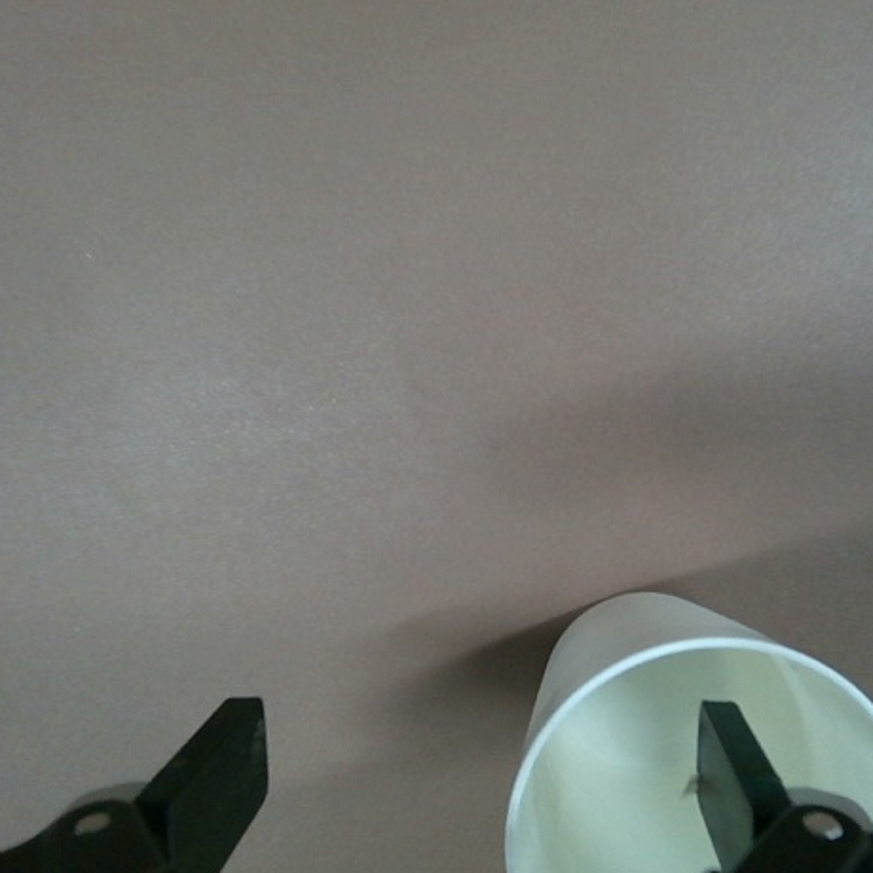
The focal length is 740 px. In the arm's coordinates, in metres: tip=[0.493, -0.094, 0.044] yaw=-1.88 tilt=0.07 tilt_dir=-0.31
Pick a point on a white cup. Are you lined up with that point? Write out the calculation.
White cup: pixel (604, 824)
Where the gripper would land: (493, 671)
Gap right in the picture ≈ 0.031 m
Gap up in the picture ≈ -0.036 m
Picture right, in the arm's axes = (cos(yaw), sin(yaw)) = (cos(-1.88), sin(-1.88)) = (-0.304, -0.953)
Picture up, in the arm's axes = (-sin(yaw), cos(yaw)) = (0.953, -0.304)
Move = gap right × picture right + gap up × picture up = 0.031 × (-0.304, -0.953) + (-0.036) × (0.953, -0.304) = (-0.044, -0.019) m
Target = tip + move = (0.493, -0.094) + (-0.044, -0.019) = (0.449, -0.113) m
Distance to move = √((-0.044)² + (-0.019)²) = 0.048 m
Lined up (within 0.02 m)? 0.048 ≥ 0.02, so no
